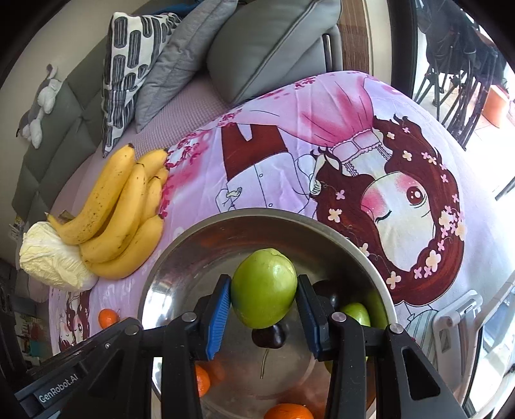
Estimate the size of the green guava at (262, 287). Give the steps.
Real size ≈ 3.9 cm
Opposite edges: (237, 266), (288, 310)
Size in pixels = √((288 − 237)² + (310 − 266)²) = 67 px
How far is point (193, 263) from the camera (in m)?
0.189
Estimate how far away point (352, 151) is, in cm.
18.5
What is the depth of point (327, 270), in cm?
15.2
